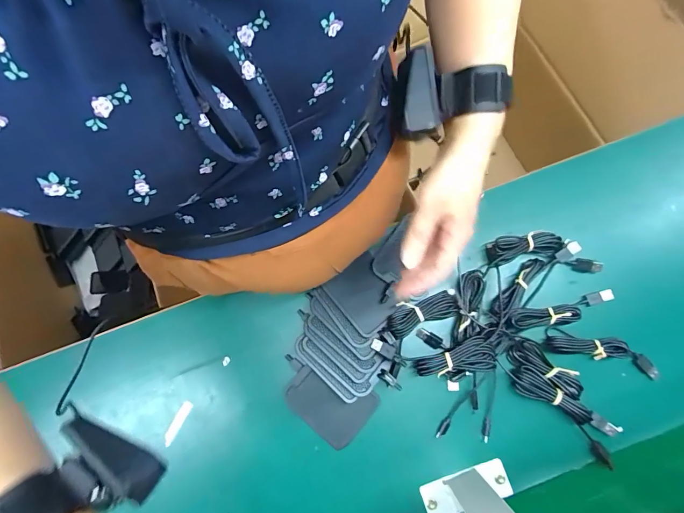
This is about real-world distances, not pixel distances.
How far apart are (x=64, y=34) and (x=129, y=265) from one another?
1.129 metres

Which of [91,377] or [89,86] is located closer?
[89,86]

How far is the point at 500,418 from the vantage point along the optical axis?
449mm

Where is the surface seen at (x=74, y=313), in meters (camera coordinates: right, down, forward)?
(-0.789, 0.167, 1.090)

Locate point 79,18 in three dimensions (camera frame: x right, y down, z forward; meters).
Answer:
(-0.088, -0.080, 0.124)

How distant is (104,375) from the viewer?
1.527ft

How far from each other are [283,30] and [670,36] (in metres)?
0.745

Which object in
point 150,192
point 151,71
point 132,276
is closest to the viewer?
point 151,71

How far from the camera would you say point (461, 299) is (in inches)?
17.75

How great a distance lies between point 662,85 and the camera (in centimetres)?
61.5

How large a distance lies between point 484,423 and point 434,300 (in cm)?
15.4

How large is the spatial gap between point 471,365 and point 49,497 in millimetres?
385

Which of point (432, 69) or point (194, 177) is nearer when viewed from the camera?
point (194, 177)

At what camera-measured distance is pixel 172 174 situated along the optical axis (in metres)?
0.171

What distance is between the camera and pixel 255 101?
0.539 ft

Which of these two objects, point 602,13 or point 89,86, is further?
point 602,13

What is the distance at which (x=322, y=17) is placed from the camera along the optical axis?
6.17 inches

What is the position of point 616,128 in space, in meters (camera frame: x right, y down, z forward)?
(0.516, -0.241, 0.695)

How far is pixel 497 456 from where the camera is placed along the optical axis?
0.435 metres

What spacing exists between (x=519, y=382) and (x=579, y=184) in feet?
1.799

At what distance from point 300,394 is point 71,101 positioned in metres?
0.398

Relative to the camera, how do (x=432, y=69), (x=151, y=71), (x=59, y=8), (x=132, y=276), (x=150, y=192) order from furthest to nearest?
(x=132, y=276) > (x=432, y=69) > (x=150, y=192) > (x=151, y=71) > (x=59, y=8)

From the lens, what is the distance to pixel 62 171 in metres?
0.147
